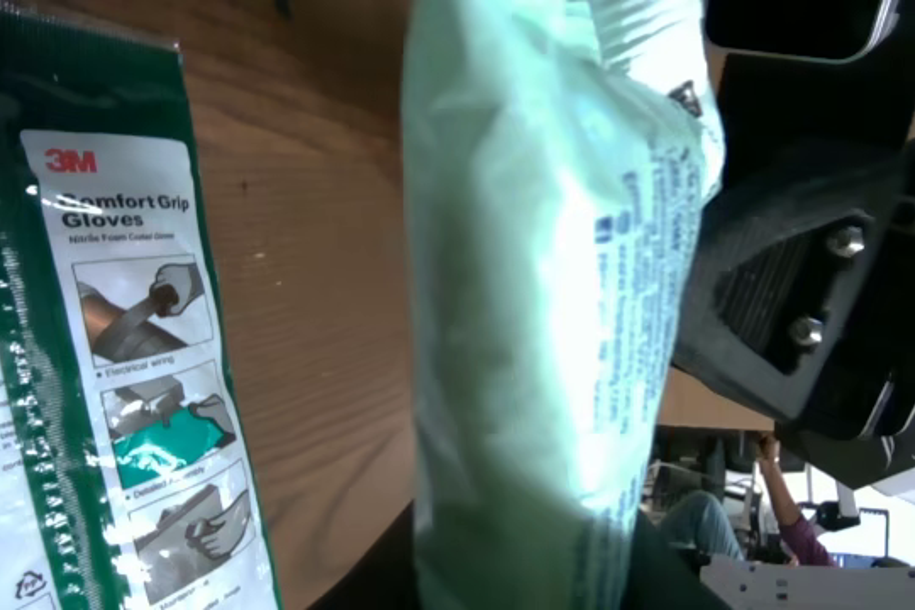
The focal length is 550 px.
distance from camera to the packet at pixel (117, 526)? 203 mm
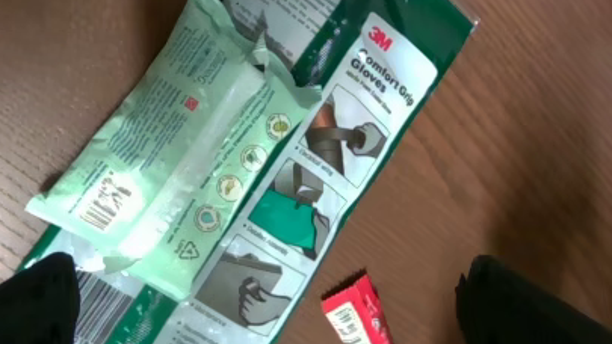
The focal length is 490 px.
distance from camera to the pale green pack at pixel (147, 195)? 217 mm
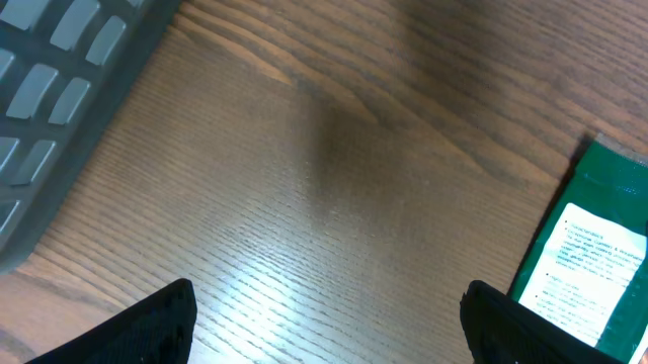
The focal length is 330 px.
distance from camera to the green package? 201 mm
